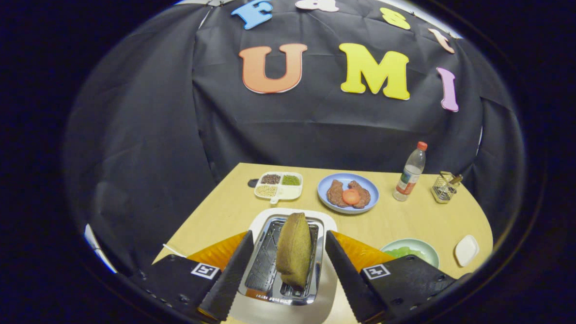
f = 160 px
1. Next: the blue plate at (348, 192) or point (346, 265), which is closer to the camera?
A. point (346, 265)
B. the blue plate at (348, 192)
A
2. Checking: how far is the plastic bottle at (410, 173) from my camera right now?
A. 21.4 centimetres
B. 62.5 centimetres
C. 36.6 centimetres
C
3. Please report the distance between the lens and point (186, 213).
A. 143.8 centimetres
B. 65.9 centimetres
B
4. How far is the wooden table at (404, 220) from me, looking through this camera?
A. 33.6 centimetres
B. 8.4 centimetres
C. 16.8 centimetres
A
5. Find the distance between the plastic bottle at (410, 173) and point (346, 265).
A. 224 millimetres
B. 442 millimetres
B
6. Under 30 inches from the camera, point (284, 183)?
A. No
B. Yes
B
